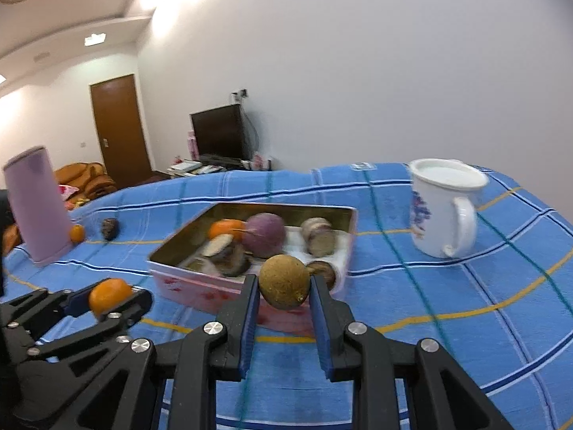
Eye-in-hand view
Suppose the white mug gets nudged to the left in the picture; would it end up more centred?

Yes

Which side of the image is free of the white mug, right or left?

Left

